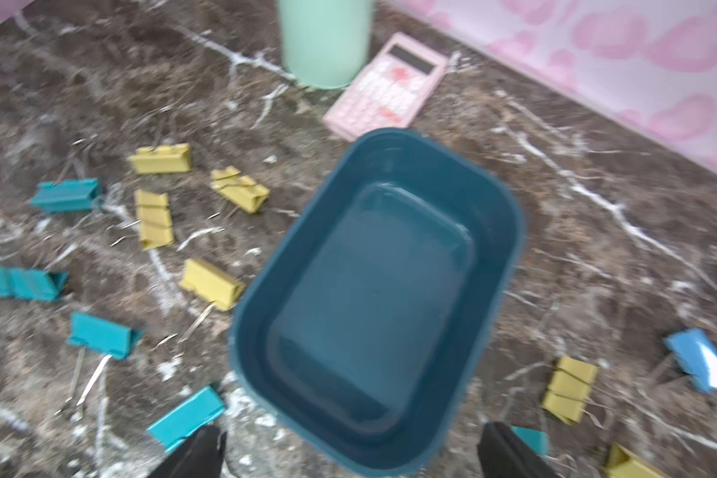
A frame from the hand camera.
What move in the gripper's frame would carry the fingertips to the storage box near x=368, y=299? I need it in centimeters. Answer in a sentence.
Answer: The hand-frame displacement from the fingertips to the storage box near x=368, y=299 is 1.8 cm to the right, 6.4 cm down and 18.4 cm forward.
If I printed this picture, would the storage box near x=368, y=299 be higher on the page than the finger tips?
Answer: Yes.
